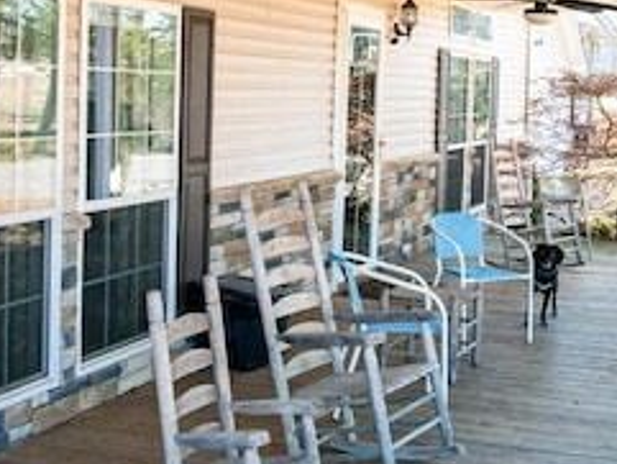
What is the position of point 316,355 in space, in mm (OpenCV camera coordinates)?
(34, 500, 4260)

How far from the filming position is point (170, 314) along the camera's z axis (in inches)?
234

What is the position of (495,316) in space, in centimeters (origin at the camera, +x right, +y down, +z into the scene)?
(139, 62, 761)

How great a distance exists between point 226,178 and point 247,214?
7.56ft

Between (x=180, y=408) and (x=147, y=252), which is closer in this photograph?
(x=180, y=408)

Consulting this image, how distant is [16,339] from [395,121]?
5465mm

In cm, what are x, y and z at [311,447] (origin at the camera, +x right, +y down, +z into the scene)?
(1, 74, 360)

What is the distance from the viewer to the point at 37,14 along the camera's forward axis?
4628 millimetres

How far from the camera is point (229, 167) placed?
21.4 ft

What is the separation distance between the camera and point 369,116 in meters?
8.94

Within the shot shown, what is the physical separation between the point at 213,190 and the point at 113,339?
3.99 feet

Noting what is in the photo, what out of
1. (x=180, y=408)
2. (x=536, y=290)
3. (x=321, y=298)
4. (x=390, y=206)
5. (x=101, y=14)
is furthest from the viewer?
(x=390, y=206)

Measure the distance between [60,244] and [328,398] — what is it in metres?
1.62

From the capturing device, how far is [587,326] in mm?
7310

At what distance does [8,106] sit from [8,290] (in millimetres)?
839

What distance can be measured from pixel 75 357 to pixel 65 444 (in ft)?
1.64

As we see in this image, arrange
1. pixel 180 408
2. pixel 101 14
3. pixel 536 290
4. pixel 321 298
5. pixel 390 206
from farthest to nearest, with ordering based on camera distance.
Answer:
pixel 390 206 → pixel 536 290 → pixel 101 14 → pixel 321 298 → pixel 180 408

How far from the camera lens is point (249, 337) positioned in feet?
19.8

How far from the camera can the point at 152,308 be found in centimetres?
338

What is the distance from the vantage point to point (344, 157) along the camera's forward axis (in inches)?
331

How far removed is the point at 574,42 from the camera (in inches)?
659

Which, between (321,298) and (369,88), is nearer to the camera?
(321,298)

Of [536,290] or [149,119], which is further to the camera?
[536,290]
